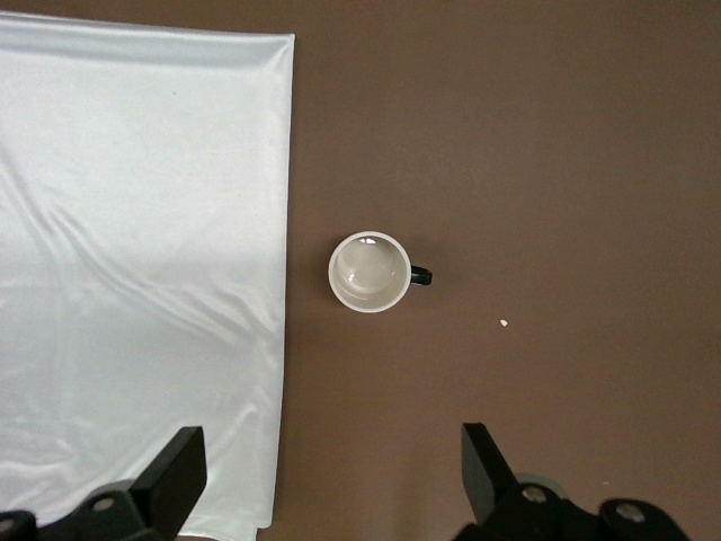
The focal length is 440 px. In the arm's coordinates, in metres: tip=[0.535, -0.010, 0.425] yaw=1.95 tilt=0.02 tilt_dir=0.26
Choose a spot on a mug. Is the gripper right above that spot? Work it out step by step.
Mug: at (368, 272)
Spot straight below the gripper: (352, 273)
Error right in the picture: about 0.021 m
Error up in the picture: about 0.002 m
Picture right, in the arm's axes = (cos(yaw), sin(yaw)) = (cos(1.95), sin(1.95)) = (-0.370, 0.929)
Picture up, in the arm's axes = (-sin(yaw), cos(yaw)) = (-0.929, -0.370)
Move = error right * picture right + error up * picture up = 0.021 * (-0.370, 0.929) + 0.002 * (-0.929, -0.370) = (-0.010, 0.019) m
Target = tip + move = (0.535, -0.010) + (-0.010, 0.019) = (0.525, 0.009) m
Distance to move = sqrt((-0.010)^2 + 0.019^2) = 0.021 m
Lined up (within 0.02 m)? 0.021 >= 0.02, so no
